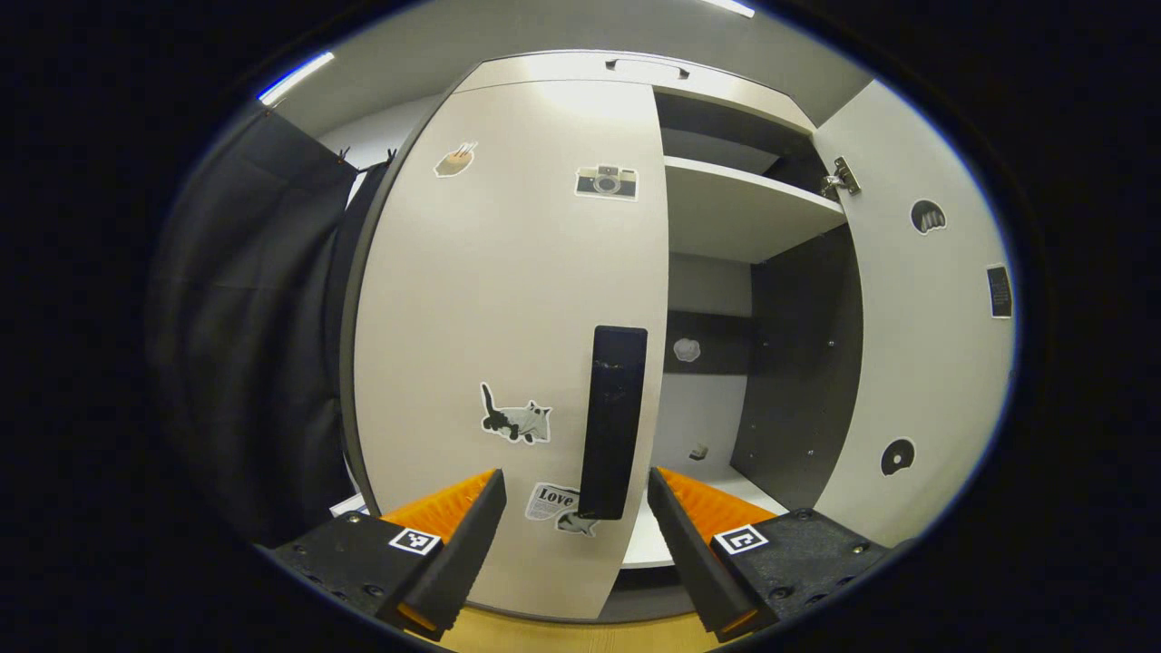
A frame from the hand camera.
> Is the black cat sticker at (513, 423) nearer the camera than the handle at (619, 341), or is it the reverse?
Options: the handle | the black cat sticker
the handle
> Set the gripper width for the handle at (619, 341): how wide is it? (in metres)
0.030 m
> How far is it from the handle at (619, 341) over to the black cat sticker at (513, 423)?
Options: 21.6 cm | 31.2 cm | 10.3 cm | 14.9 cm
10.3 cm
